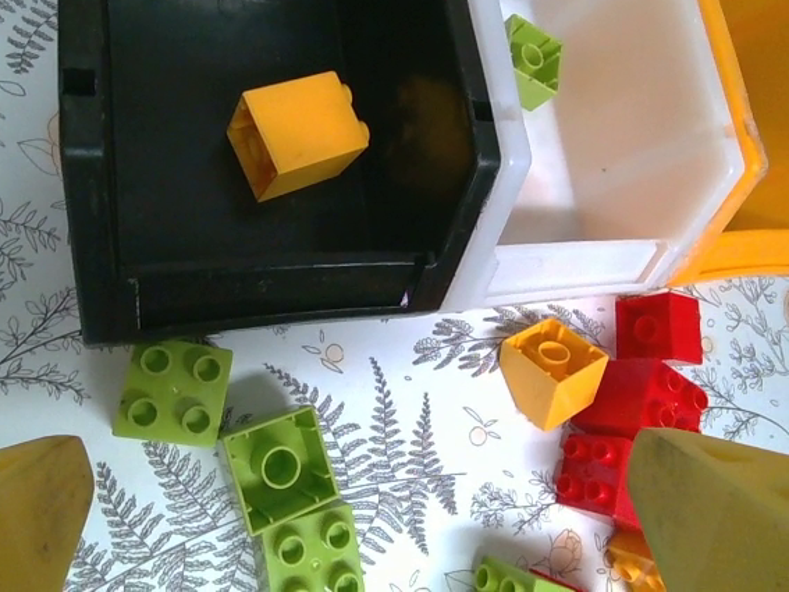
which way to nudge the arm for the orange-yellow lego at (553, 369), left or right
Right, as far as I can tell.
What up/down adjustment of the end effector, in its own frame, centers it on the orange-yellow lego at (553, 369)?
Shift 7.0 cm down.
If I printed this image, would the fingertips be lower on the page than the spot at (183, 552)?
No.
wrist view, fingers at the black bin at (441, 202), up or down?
Up, in the image.
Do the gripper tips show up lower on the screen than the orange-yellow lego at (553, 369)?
Yes.
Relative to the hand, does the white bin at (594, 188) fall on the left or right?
The white bin at (594, 188)? right.
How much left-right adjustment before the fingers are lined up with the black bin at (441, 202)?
Probably 2.9 cm right.
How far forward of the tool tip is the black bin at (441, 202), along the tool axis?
Approx. 9.9 cm.
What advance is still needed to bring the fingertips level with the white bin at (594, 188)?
Estimated 18.8 cm.
